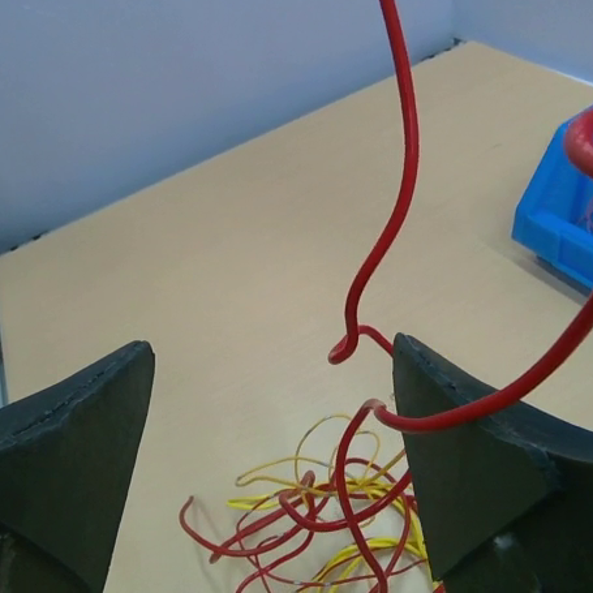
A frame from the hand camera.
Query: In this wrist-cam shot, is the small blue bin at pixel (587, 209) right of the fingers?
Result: yes
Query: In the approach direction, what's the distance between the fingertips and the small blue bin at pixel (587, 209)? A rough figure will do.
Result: about 10 in
